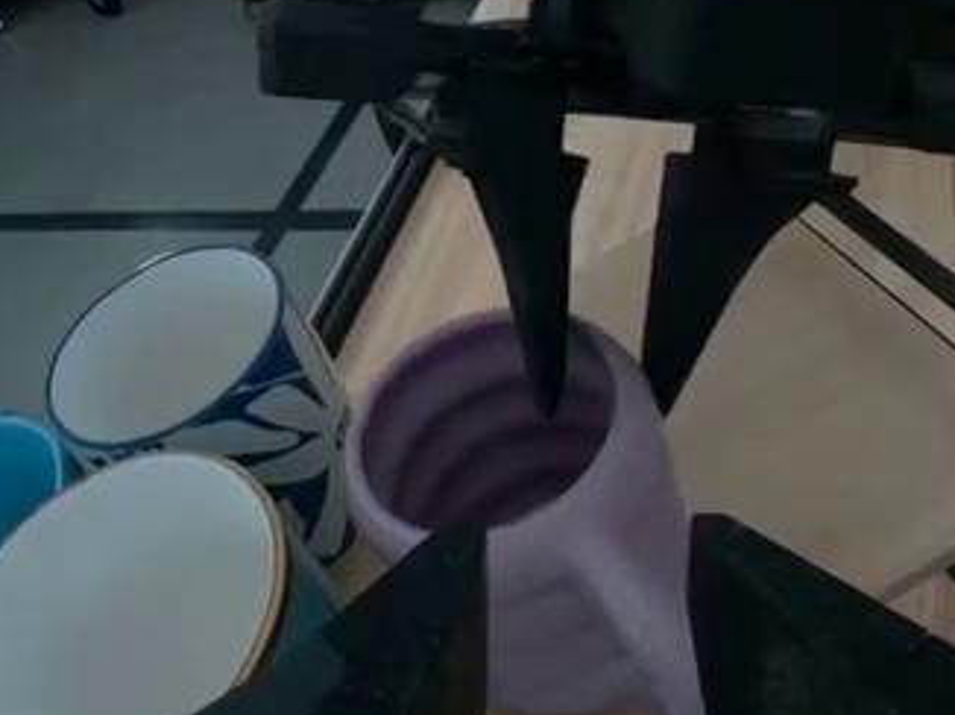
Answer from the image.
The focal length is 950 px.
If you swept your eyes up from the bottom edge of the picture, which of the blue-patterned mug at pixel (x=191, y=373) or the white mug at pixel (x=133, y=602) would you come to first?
the white mug
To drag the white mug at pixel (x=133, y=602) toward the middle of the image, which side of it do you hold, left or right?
right
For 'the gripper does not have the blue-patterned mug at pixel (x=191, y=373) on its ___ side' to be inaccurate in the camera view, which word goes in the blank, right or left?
left
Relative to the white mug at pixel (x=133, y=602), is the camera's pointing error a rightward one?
yes
